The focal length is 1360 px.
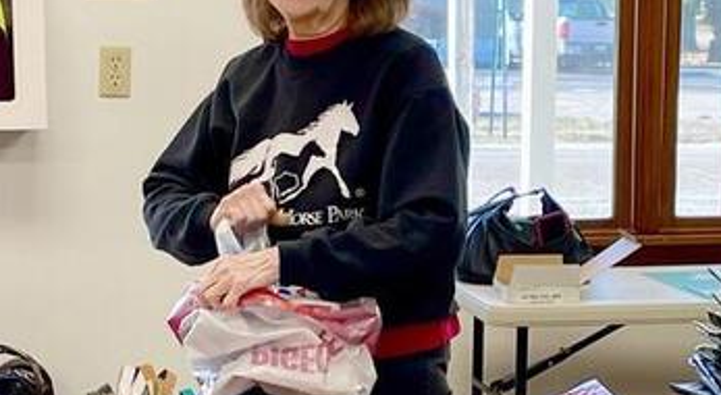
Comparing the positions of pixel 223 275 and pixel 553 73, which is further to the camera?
pixel 553 73

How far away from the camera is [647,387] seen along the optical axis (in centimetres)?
331

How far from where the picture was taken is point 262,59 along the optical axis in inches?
65.0

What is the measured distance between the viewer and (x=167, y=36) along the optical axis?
2.97 m

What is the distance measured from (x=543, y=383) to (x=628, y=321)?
65cm

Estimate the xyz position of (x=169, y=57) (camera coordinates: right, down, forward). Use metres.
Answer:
(-0.41, -0.31, 2.98)

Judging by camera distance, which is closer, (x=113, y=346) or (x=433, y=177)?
(x=433, y=177)

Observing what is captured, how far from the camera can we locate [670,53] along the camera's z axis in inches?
128

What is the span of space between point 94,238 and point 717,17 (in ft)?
5.19

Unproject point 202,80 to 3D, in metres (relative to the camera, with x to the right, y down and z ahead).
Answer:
(-0.35, -0.26, 3.00)

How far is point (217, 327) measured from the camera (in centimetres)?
123

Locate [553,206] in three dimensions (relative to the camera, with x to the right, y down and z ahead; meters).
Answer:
(0.41, 0.02, 2.90)

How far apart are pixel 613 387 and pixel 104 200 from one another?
1.29m

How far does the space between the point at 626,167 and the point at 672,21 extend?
1.20 feet

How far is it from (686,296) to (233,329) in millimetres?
1715

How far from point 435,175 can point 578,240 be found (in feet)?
4.74

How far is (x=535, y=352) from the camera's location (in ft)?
10.7

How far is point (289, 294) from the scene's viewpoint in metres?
1.27

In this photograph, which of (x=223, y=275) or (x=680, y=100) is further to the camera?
(x=680, y=100)

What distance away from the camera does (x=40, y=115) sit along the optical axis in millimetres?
2867

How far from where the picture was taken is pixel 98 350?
3.04 metres
